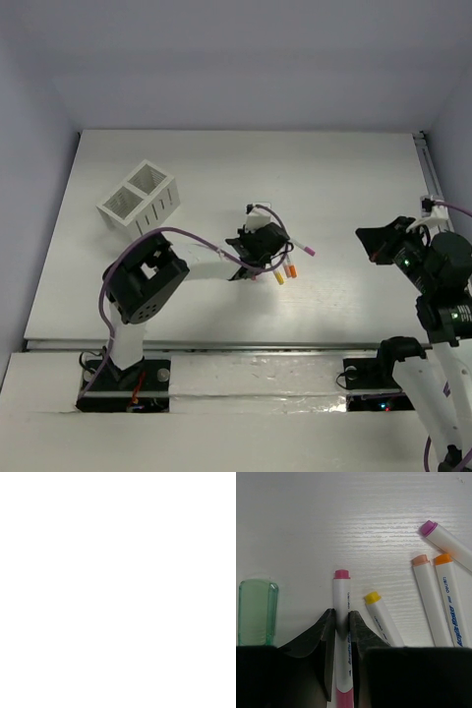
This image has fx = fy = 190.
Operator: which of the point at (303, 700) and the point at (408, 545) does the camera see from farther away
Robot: the point at (408, 545)
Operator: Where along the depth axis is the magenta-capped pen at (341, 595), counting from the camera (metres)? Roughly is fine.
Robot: 0.14 m
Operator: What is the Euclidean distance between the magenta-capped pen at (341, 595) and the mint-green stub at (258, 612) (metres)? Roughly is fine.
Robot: 0.06 m
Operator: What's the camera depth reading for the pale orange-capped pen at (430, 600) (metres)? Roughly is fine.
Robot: 0.15 m
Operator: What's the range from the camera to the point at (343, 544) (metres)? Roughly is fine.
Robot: 0.15 m
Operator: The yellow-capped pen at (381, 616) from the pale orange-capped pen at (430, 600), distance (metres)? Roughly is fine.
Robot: 0.04 m
